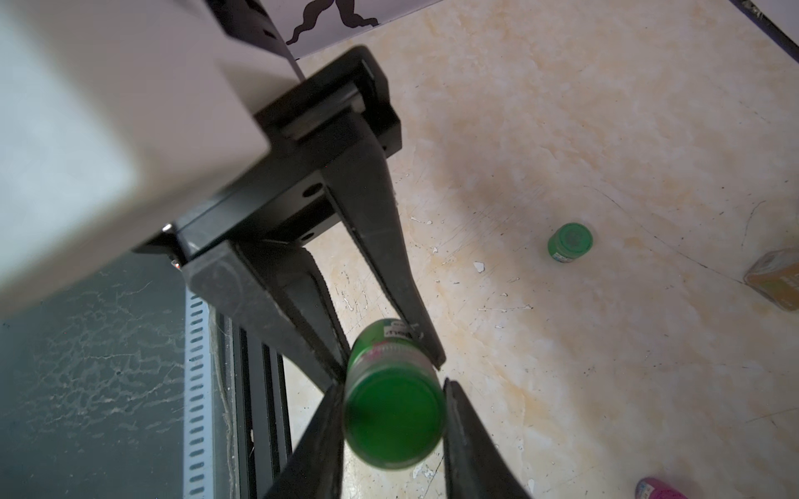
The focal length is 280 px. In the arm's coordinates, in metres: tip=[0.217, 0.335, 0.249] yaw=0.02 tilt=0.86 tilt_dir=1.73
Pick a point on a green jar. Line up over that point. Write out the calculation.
Green jar: at (395, 411)
Where the gripper would land: (391, 399)
Error right in the picture ~ 0.003 m
Error up in the picture ~ -0.001 m
Picture right, in the arm's axes = (cos(yaw), sin(yaw)) = (cos(0.02), sin(0.02)) = (1.000, 0.020)
Picture up, in the arm's axes = (-sin(yaw), cos(yaw)) = (-0.020, 1.000)
Move = error right * picture right + error up * picture up = 0.003 * (1.000, 0.020) + (-0.001) * (-0.020, 1.000) = (0.003, -0.001) m
New position = tip + move = (0.217, 0.335) + (0.003, -0.001) = (0.220, 0.334) m
Length of the move = sqrt(0.003**2 + (-0.001)**2) = 0.003 m
Lined up to begin with (within 0.02 m)? 0.003 < 0.02, so yes
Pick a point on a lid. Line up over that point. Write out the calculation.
Lid: at (575, 238)
Where the gripper would land: (391, 399)
Error right in the picture ~ 0.164 m
Error up in the picture ~ 0.125 m
Picture right, in the arm's axes = (cos(yaw), sin(yaw)) = (cos(0.02), sin(0.02)) = (1.000, 0.020)
Picture up, in the arm's axes = (-sin(yaw), cos(yaw)) = (-0.020, 1.000)
Move = error right * picture right + error up * picture up = 0.164 * (1.000, 0.020) + 0.125 * (-0.020, 1.000) = (0.162, 0.128) m
New position = tip + move = (0.217, 0.335) + (0.162, 0.128) = (0.379, 0.463) m
Length of the move = sqrt(0.162**2 + 0.128**2) = 0.206 m
Lined up to begin with (within 0.02 m)? 0.206 >= 0.02, so no
